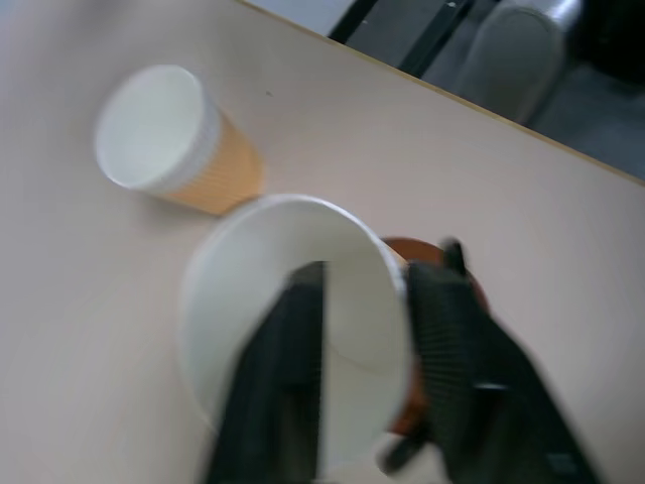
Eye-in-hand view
Query: Hey, which is nearer the camera, the spot at (189, 95) or the spot at (411, 308)?
A. the spot at (411, 308)
B. the spot at (189, 95)
Result: A
Query: Hey, which is nearer the camera, the spot at (267, 49) or the spot at (408, 94)?
A. the spot at (267, 49)
B. the spot at (408, 94)
Result: B
Query: Hey, which is nearer the camera, the spot at (178, 160) or the spot at (454, 112)?
A. the spot at (178, 160)
B. the spot at (454, 112)
Result: A
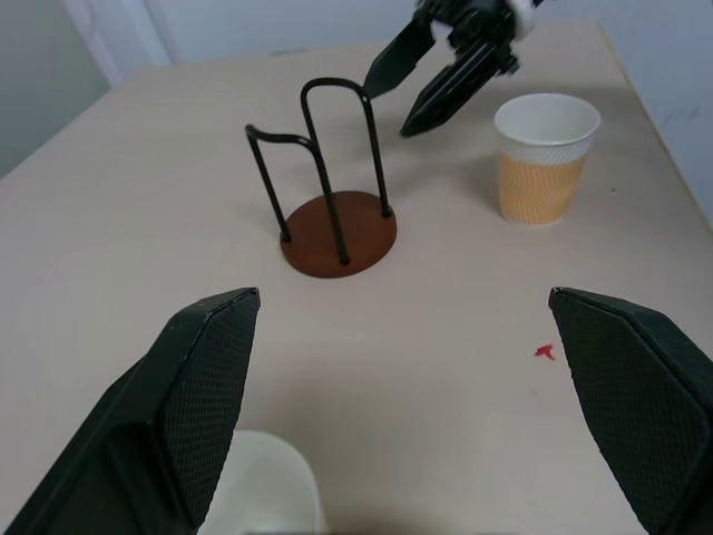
Query: Hey, which is nearer the camera, the spot at (134, 54) or the spot at (211, 378)?
A. the spot at (211, 378)
B. the spot at (134, 54)
Result: A
Query: Hey, which is nearer the camera, the spot at (363, 291) or the spot at (625, 455)?
A. the spot at (363, 291)
B. the spot at (625, 455)
Result: B
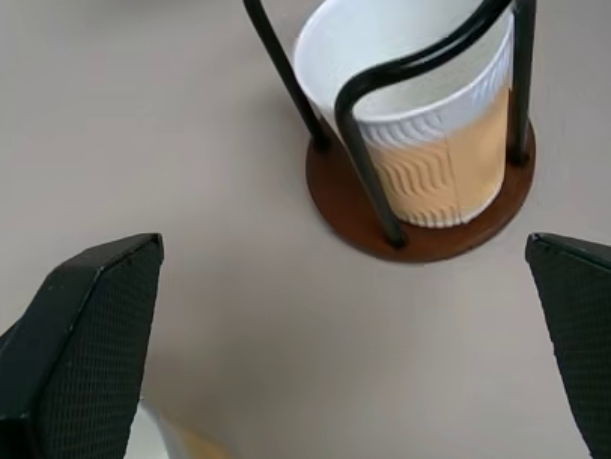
Query: Hey, which is nearer the camera, the spot at (249, 243) or the spot at (6, 369)?
A. the spot at (249, 243)
B. the spot at (6, 369)
Result: B
Query: Hey, which is nearer the camera, the spot at (137, 185) or the spot at (11, 334)?
A. the spot at (11, 334)
B. the spot at (137, 185)
Result: A
